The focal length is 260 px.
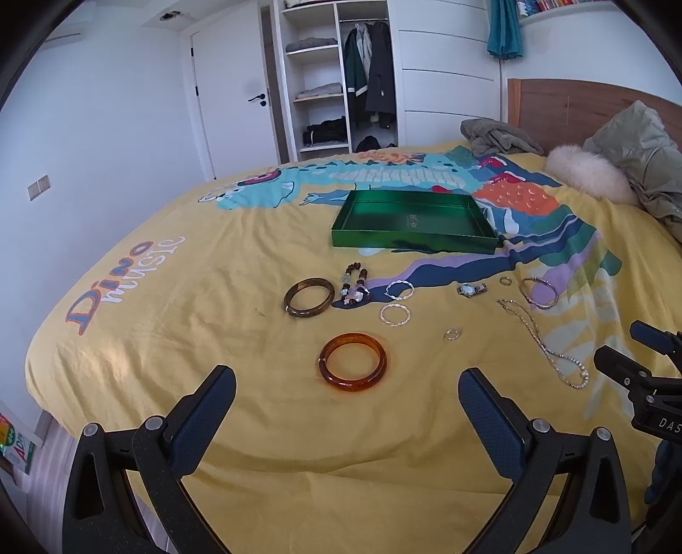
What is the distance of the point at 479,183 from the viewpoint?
0.705 m

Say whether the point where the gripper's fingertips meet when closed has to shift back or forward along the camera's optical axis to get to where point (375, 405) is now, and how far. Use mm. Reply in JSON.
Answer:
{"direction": "forward", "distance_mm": 117}

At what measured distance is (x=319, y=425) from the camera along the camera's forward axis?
9.27 inches

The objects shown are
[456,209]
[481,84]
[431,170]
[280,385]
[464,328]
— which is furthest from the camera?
[481,84]

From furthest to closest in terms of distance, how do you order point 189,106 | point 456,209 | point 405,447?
1. point 189,106
2. point 456,209
3. point 405,447

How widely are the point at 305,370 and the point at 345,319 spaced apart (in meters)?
0.092

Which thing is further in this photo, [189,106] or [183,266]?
[189,106]

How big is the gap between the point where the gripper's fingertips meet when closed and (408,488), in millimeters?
128

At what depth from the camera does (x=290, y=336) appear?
330 mm

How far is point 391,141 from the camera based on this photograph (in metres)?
1.769

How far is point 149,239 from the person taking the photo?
0.658 metres

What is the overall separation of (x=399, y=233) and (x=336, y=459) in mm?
356

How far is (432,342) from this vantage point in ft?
0.974

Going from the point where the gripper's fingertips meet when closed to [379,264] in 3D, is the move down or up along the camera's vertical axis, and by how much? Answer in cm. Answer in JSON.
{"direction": "up", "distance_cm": 7.8}

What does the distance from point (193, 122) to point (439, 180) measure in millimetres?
2492

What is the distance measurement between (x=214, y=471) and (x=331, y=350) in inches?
7.60

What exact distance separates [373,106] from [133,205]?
1831 millimetres

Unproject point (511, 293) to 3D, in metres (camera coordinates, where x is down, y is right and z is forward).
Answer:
(0.004, 0.251, 0.346)

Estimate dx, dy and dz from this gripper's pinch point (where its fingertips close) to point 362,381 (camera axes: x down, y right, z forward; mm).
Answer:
(61, 17, 134)

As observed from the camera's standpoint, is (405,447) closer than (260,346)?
Yes

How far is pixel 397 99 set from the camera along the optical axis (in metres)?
1.329

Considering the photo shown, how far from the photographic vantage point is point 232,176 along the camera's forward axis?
3.867ft

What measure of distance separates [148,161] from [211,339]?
209.4 cm

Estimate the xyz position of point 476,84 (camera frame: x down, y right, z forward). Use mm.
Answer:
(-1358, 853, 1165)

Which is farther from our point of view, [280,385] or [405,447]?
[280,385]

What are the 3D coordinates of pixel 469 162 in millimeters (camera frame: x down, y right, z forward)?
(-506, 483, 870)

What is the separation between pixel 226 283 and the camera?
42.3 cm
